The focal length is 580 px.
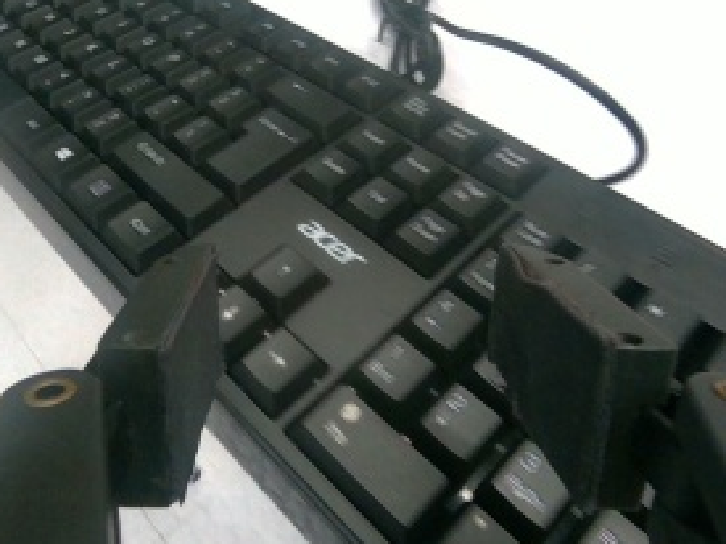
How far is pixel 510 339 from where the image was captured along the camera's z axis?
0.318 feet

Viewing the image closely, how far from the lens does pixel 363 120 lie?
200 millimetres

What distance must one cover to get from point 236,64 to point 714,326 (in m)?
0.18

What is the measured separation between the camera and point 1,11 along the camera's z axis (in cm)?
25.0

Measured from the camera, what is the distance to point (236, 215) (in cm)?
17.2

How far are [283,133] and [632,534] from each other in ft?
0.47

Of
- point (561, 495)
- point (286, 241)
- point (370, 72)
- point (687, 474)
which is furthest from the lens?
point (370, 72)

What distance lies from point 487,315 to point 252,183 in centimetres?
8.1

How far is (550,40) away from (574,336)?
0.761 feet

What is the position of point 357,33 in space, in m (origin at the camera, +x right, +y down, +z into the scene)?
(-0.003, -0.114, 0.272)

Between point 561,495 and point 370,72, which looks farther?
point 370,72

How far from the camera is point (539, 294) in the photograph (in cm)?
8.8

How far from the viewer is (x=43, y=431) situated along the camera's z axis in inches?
2.29

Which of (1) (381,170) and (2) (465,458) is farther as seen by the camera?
(1) (381,170)

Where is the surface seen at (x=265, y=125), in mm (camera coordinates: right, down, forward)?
(-34, -50, 192)

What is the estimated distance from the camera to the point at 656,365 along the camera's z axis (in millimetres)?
73

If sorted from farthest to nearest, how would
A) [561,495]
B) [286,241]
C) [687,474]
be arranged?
[286,241] → [561,495] → [687,474]

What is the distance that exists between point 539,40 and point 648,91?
53mm

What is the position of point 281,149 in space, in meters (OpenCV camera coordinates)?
(-0.027, -0.040, 0.185)

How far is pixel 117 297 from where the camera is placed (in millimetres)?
169

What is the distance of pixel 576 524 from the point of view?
0.12m

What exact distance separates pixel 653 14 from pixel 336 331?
248 mm

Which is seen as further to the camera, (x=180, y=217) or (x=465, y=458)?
(x=180, y=217)
